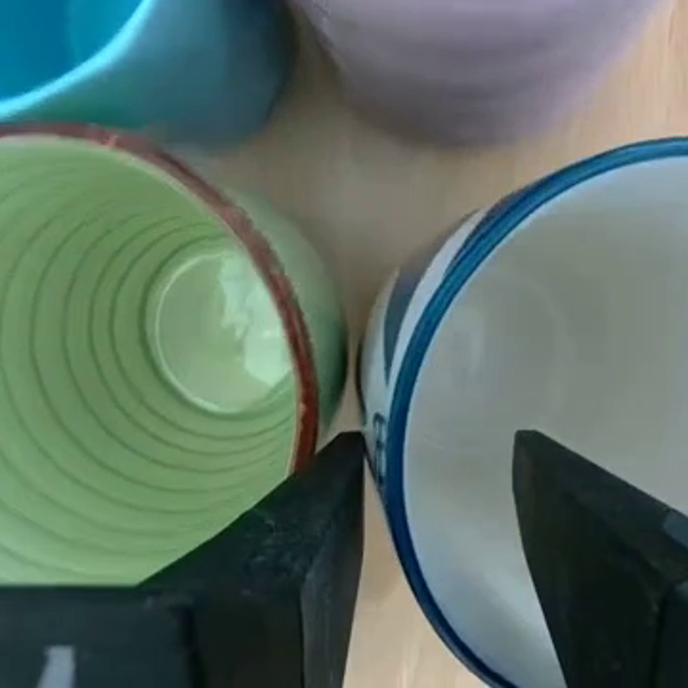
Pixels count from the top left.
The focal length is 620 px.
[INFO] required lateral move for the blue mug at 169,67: Left
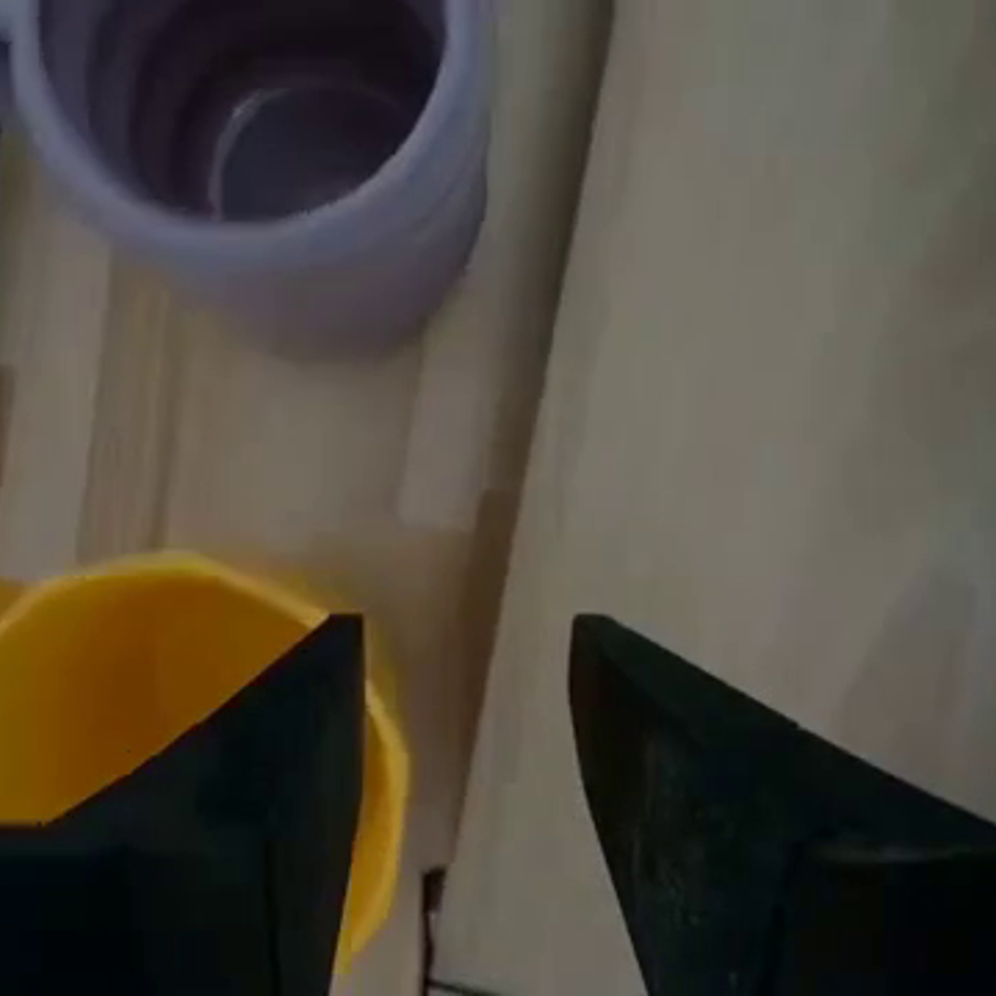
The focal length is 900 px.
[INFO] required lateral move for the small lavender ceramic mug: Left
